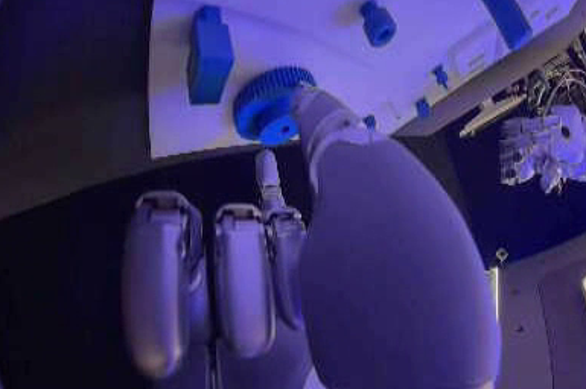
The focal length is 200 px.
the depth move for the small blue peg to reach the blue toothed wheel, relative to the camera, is farther
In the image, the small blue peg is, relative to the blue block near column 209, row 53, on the right.
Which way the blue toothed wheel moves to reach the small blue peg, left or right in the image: right.
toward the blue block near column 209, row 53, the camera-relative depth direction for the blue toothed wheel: closer
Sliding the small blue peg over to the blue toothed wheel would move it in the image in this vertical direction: down.
